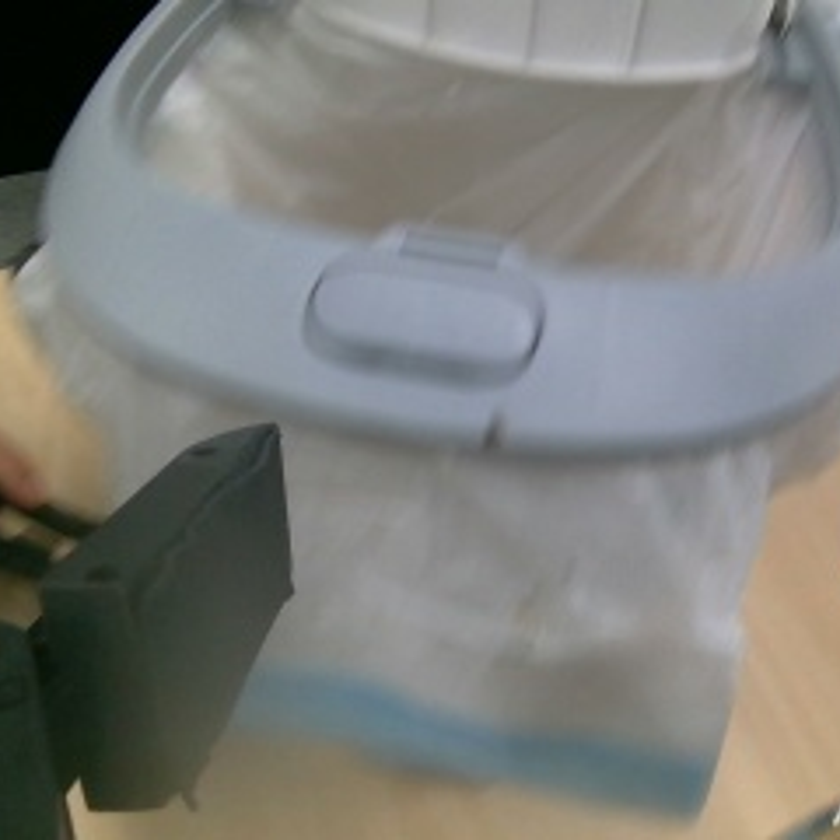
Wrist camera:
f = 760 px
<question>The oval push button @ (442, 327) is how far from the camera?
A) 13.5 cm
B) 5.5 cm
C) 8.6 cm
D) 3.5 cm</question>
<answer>A) 13.5 cm</answer>
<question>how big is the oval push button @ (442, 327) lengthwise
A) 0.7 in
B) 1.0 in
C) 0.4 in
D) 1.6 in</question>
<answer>D) 1.6 in</answer>
